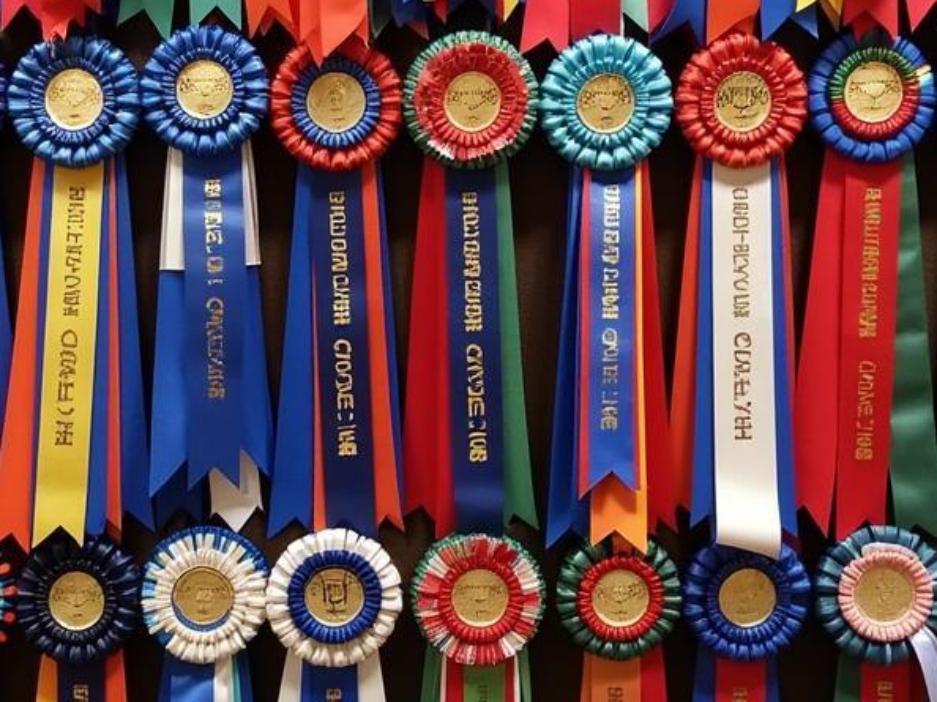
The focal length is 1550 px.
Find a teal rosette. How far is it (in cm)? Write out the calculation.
Position in the image: (606, 100)
Edges: (595, 171), (615, 35)
Size in the image = √((615 - 595)² + (171 - 35)²) = 137 px
Real size ≈ 8.0 cm
Depth = focal length × real size / size in the image = 1550 × 8.0 / 137 = 90.5 cm
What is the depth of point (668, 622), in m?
0.92
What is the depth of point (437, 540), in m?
0.93
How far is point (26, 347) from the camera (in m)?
0.92
